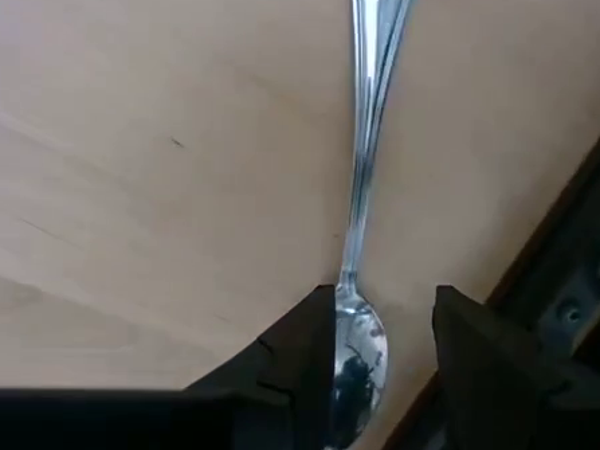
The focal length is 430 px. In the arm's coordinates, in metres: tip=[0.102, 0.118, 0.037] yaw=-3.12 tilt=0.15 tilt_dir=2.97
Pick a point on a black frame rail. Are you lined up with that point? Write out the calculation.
Black frame rail: pixel (596, 202)
Where the gripper would land: (357, 231)
Offset right in the image ≈ 0.076 m
Offset up in the image ≈ 0.011 m
Image right, in the arm's axes = (cos(yaw), sin(yaw)) = (cos(-3.12), sin(-3.12)) = (-1.000, -0.022)
Image up, in the arm's axes = (-sin(yaw), cos(yaw)) = (0.022, -1.000)
Move = offset right × image right + offset up × image up = 0.076 × (-1.000, -0.022) + 0.011 × (0.022, -1.000) = (-0.076, -0.013) m
Target = tip + move = (0.102, 0.118) + (-0.076, -0.013) = (0.026, 0.105) m
Distance to move = √((-0.076)² + (-0.013)²) = 0.077 m
Lined up (within 0.02 m)? 0.077 ≥ 0.02, so no
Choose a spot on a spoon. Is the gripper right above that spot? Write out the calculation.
Spoon: pixel (363, 182)
Where the gripper would land: (357, 231)
Offset right in the image ≈ 0.001 m
Offset up in the image ≈ 0.017 m
Image right, in the arm's axes = (cos(yaw), sin(yaw)) = (cos(-3.12), sin(-3.12)) = (-1.000, -0.022)
Image up, in the arm's axes = (-sin(yaw), cos(yaw)) = (0.022, -1.000)
Move = offset right × image right + offset up × image up = 0.001 × (-1.000, -0.022) + 0.017 × (0.022, -1.000) = (-0.001, -0.017) m
Target = tip + move = (0.102, 0.118) + (-0.001, -0.017) = (0.101, 0.101) m
Distance to move = √((-0.001)² + (-0.017)²) = 0.017 m
Lined up (within 0.02 m)? 0.017 < 0.02, so yes
